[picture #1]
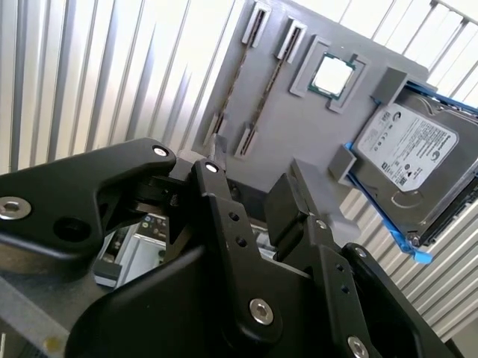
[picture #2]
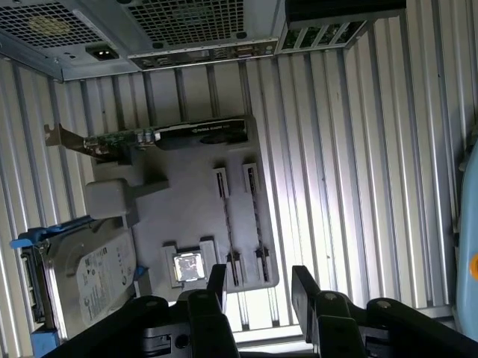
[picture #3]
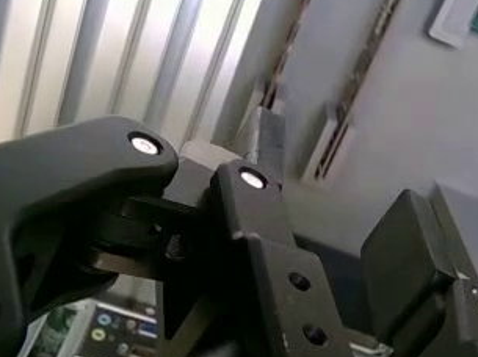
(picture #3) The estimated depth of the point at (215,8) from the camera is 0.29 m.
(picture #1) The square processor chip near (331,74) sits 0.29 m from the camera.
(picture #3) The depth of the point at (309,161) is 0.29 m.
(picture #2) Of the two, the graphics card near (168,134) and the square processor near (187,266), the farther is the square processor.
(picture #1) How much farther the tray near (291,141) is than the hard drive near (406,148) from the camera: 0.08 m.
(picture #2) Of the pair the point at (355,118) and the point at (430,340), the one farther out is the point at (355,118).
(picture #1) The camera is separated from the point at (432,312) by 0.52 m.
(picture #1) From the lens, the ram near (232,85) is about 0.31 m away.
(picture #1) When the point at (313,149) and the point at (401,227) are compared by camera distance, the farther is the point at (313,149).
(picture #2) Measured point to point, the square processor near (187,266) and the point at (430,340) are 0.30 m apart.
